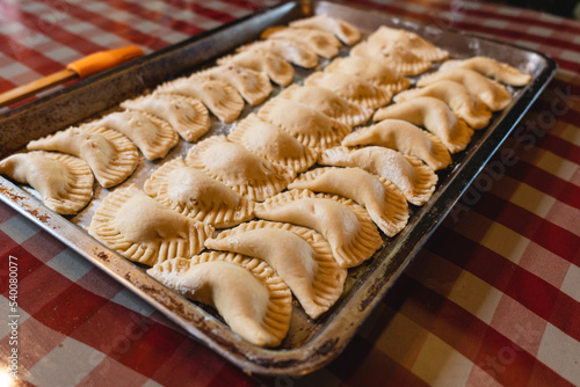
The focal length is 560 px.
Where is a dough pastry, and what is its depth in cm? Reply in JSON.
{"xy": [233, 292], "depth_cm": 34.3}
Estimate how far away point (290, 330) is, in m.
0.348
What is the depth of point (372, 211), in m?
0.424
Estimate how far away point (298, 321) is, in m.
0.354
